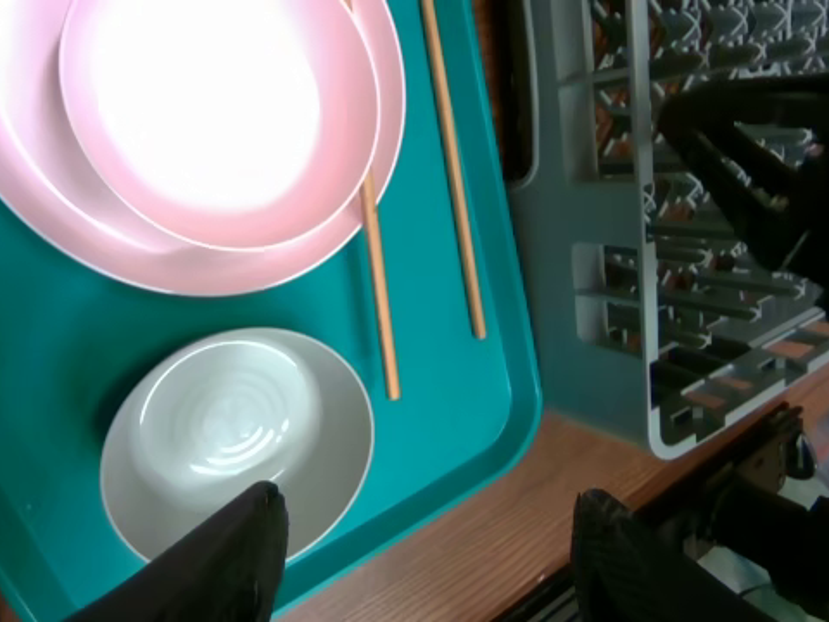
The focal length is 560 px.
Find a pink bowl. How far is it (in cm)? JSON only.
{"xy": [225, 111], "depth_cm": 25.6}
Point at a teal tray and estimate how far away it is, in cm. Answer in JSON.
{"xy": [21, 339], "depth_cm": 23.8}
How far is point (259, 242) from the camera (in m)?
0.237
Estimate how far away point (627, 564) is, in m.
0.071
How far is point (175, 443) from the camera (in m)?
0.274
